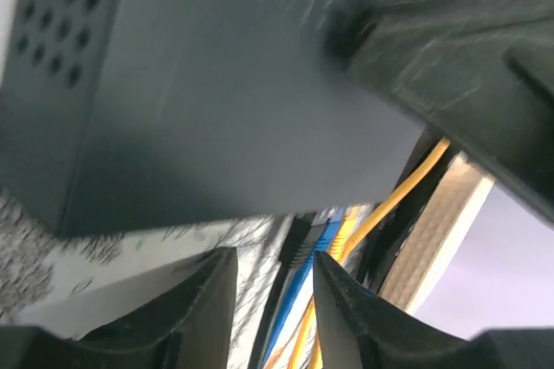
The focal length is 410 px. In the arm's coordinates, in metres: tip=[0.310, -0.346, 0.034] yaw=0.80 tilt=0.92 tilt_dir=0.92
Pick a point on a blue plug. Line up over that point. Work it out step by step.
Blue plug: pixel (332, 231)
Spot straight below the gripper: (244, 240)
Offset right in the image ≈ 0.034 m
Offset up in the image ≈ -0.013 m (measured in the arm's xy plane; from this camera angle, the point appears above the landing spot)
Image right, in the arm's axes = (cos(yaw), sin(yaw)) = (cos(0.80), sin(0.80)) = (0.697, 0.717)
Image up, in the arm's axes = (-sin(yaw), cos(yaw)) = (-0.717, 0.697)
Move = offset right × image right + offset up × image up = 0.034 × (0.697, 0.717) + (-0.013) × (-0.717, 0.697) = (0.033, 0.015) m
New position = tip + move = (0.310, -0.346) + (0.033, 0.015) = (0.343, -0.331) m
Length of the move = √(0.033² + 0.015²) = 0.036 m
Lined up already (within 0.02 m)? 0.036 ≥ 0.02, so no
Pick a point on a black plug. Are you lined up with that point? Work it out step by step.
Black plug: pixel (301, 241)
Spot straight below the gripper: (244, 240)
Offset right in the image ≈ 0.016 m
Offset up in the image ≈ -0.003 m
Image right, in the arm's axes = (cos(yaw), sin(yaw)) = (cos(0.80), sin(0.80)) = (0.697, 0.717)
Image up, in the arm's axes = (-sin(yaw), cos(yaw)) = (-0.717, 0.697)
Move = offset right × image right + offset up × image up = 0.016 × (0.697, 0.717) + (-0.003) × (-0.717, 0.697) = (0.013, 0.009) m
New position = tip + move = (0.310, -0.346) + (0.013, 0.009) = (0.323, -0.337) m
Length of the move = √(0.013² + 0.009²) = 0.016 m
Lined up (within 0.02 m)? 0.016 < 0.02, so yes
